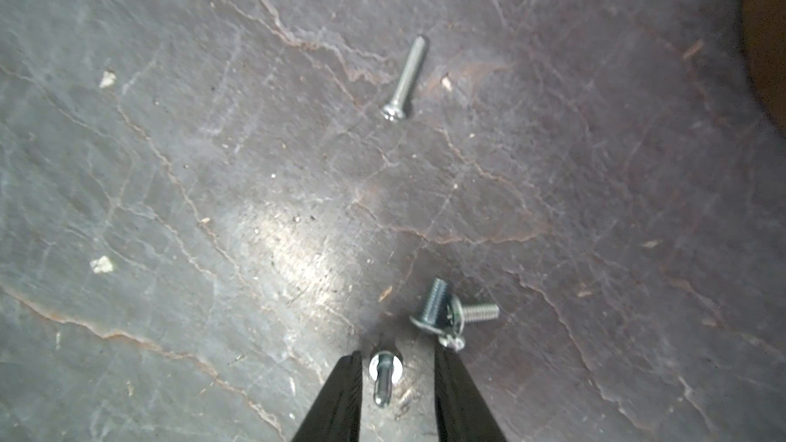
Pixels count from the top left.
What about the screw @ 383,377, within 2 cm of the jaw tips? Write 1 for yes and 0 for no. 1
